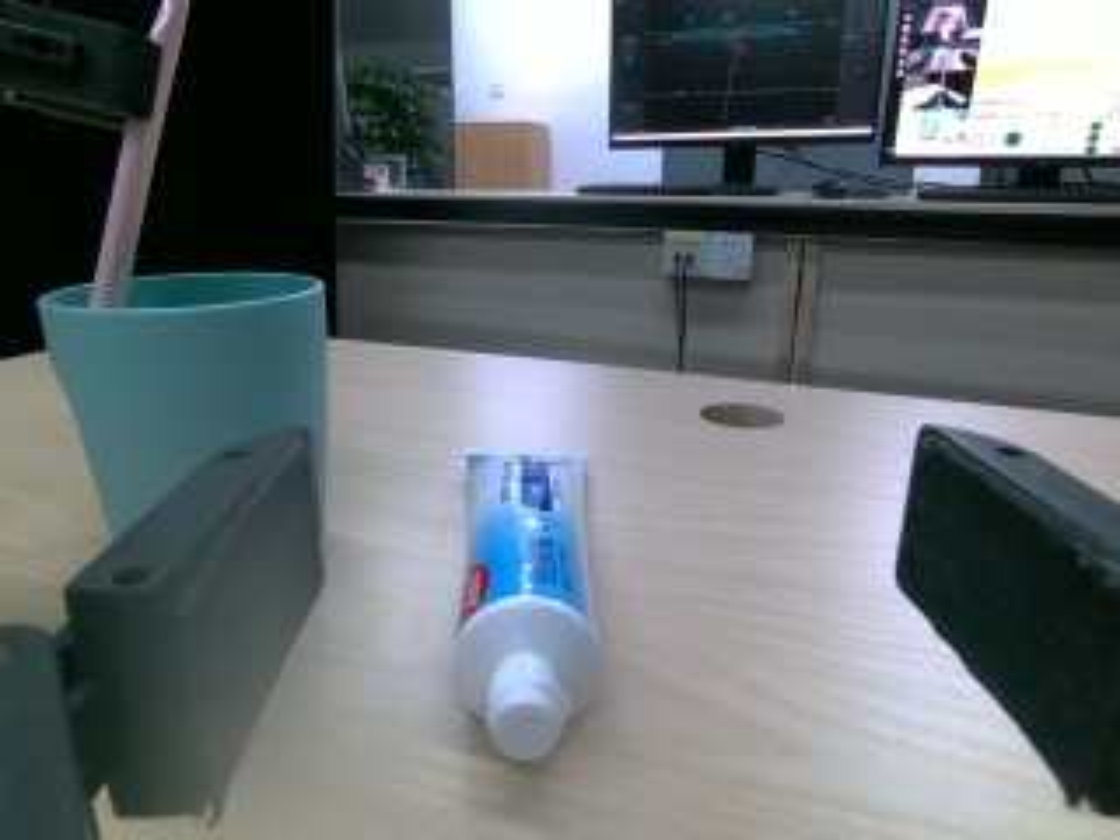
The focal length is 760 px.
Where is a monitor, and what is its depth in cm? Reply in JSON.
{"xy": [743, 75], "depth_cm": 165.3}
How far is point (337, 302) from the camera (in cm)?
176.9
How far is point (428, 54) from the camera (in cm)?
283.8
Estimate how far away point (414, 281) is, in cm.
168.5
